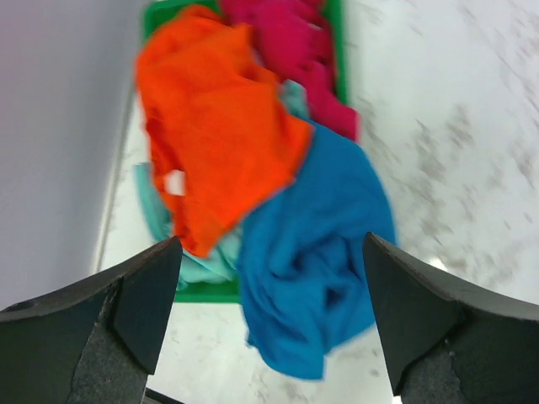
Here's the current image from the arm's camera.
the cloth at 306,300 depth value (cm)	29
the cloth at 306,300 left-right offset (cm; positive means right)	3
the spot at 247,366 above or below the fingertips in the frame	below
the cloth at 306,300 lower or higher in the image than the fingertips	lower
